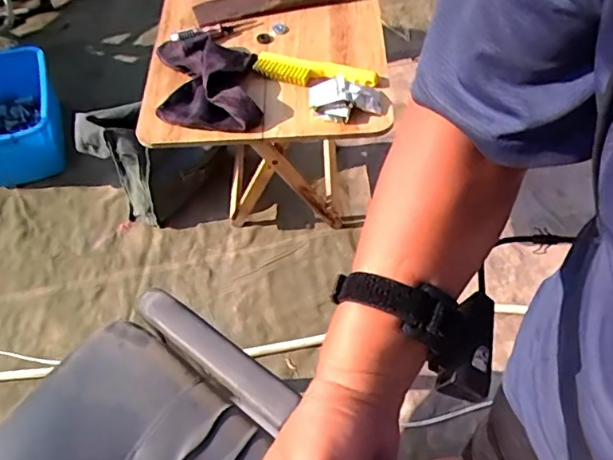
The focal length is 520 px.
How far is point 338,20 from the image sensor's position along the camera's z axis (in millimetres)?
1076

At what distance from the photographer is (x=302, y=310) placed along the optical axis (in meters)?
1.282

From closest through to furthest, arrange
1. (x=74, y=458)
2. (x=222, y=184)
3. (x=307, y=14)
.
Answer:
(x=74, y=458) → (x=307, y=14) → (x=222, y=184)

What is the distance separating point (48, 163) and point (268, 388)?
3.839 feet

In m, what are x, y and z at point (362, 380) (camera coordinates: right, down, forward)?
(0.034, 0.091, 0.314)

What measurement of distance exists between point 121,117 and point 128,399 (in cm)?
86.8

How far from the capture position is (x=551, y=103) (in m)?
0.282

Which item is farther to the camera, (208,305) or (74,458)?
(208,305)

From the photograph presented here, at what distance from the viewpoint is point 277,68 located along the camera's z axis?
1013 mm

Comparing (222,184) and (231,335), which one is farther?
(222,184)

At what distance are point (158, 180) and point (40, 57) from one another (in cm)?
68.8

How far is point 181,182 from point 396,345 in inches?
44.74

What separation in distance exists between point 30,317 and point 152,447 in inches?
28.89

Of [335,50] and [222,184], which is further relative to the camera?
[222,184]

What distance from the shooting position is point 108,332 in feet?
2.811

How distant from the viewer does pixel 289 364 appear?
1221 mm

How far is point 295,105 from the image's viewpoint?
38.55 inches

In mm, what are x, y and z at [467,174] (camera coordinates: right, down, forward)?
(102, -35, 331)

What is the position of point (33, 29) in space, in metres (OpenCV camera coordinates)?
(-1.033, -0.758, 1.984)

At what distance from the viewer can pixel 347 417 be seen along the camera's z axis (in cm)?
29.6

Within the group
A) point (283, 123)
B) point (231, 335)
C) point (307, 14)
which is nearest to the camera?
point (283, 123)

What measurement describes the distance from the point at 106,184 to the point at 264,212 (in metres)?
0.511

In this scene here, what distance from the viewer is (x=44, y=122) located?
1.418 meters
